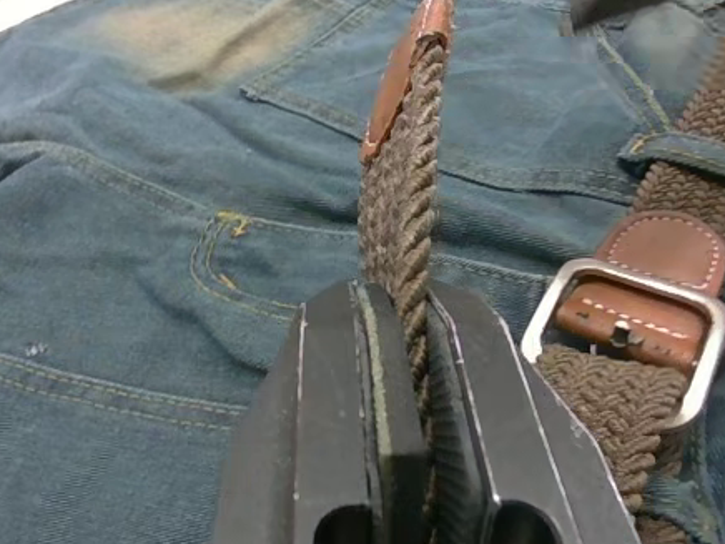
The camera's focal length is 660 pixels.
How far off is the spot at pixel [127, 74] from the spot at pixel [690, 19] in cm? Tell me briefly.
Somewhere around 29.2cm.
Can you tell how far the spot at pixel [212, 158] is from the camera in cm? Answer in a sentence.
The depth is 29.2cm.
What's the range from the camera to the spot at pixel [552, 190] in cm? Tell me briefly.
Estimated at 24.7cm.
